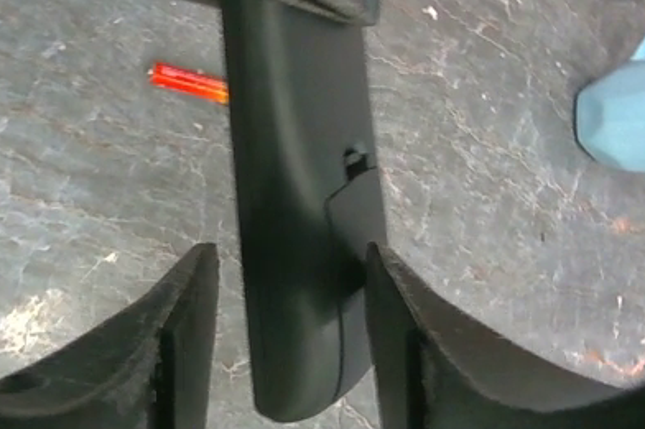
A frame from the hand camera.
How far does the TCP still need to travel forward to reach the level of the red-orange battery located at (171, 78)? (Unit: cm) Still 14.3 cm.
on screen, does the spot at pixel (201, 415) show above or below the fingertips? In the shot, the spot at pixel (201, 415) is below the fingertips.
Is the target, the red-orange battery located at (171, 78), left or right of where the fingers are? Left, as far as I can tell.
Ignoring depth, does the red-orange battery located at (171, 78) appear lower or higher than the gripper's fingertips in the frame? The red-orange battery located at (171, 78) is higher in the frame.
